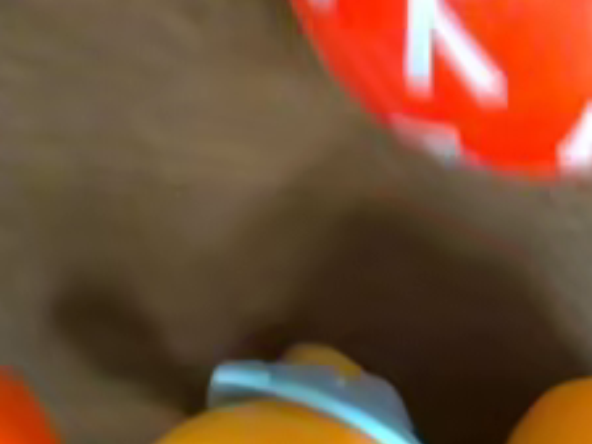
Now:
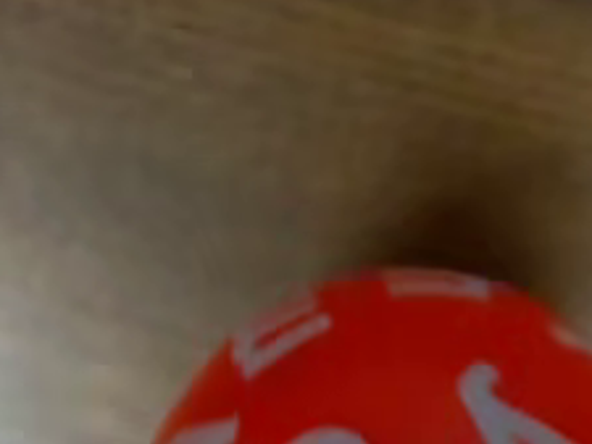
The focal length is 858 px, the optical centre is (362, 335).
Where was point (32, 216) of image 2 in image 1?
out of view
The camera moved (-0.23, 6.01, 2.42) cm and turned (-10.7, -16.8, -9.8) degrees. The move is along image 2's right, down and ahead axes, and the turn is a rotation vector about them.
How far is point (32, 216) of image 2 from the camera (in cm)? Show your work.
Match in image 1: out of view, so can't triangulate
Depth: about 13.6 cm
